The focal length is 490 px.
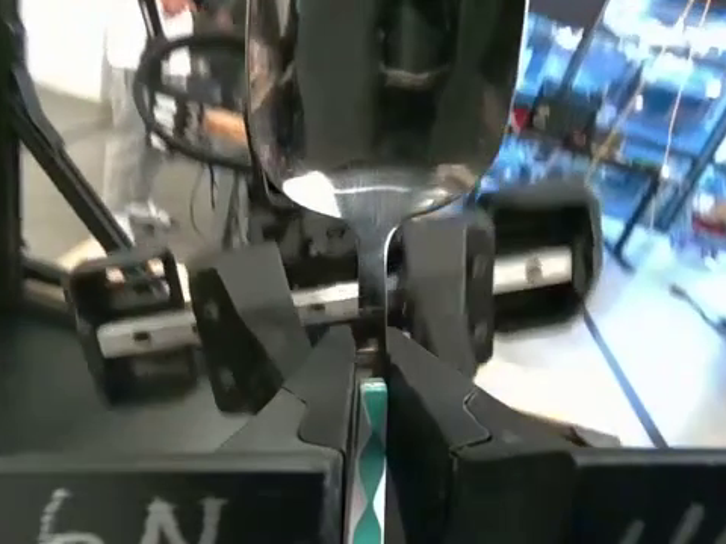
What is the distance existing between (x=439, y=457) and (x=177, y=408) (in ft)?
1.539

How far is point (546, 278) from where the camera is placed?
19.7cm

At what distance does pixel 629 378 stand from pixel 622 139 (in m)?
2.293

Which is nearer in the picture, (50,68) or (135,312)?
(135,312)

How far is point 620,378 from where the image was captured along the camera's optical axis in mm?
2557

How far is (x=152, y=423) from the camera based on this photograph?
0.452m

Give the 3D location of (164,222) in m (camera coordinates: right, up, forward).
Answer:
(-0.986, 0.244, 2.369)

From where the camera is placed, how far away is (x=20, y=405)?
0.423 meters

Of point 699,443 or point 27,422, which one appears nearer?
point 27,422

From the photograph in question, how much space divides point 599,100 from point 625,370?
91.23 inches

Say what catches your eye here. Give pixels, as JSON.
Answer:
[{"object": "shiny silver bowl", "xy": [374, 91]}]

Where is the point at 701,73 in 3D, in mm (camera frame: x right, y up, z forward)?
(2547, 1503, 3864)

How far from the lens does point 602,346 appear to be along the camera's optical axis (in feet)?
9.219

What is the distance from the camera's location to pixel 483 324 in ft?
0.567

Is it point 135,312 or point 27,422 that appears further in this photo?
point 27,422

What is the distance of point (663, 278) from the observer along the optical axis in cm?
410.9

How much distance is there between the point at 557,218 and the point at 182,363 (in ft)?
0.504

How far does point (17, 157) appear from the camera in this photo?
45.2cm
